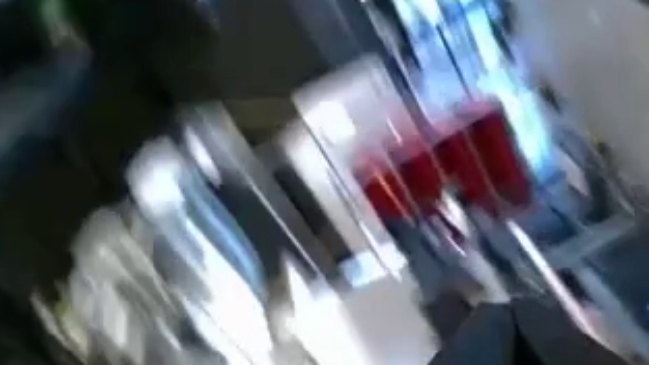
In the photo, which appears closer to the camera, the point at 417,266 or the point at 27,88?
the point at 27,88

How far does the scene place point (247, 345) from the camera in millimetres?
4710

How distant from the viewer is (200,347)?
4323mm

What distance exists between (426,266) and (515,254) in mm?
903

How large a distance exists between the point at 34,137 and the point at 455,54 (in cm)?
490.8

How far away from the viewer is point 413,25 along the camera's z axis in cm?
492.3

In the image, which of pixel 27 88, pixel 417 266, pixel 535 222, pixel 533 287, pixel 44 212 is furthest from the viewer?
pixel 417 266

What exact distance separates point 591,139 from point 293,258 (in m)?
2.585

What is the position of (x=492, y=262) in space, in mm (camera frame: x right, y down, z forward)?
(1174, 556, 4559)

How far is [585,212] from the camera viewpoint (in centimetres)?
439.8

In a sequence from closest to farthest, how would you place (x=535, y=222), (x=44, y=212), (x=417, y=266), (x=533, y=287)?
(x=44, y=212) < (x=533, y=287) < (x=535, y=222) < (x=417, y=266)

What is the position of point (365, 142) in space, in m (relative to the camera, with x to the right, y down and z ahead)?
(0.340, -0.309, 5.249)

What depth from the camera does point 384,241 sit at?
5.321 metres

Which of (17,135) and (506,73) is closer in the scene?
(17,135)

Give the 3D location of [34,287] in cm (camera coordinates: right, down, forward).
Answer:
(-9.3, 3.5, 24.1)

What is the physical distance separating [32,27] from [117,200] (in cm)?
9.4

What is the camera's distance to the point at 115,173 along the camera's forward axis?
0.279 meters

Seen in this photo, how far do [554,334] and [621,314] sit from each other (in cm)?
367.2

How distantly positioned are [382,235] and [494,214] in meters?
0.929

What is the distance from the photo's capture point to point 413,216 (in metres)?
5.209

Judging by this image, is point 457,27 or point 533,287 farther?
point 457,27

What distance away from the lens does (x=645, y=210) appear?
3763mm

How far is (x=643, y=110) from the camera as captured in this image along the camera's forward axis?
318.5cm
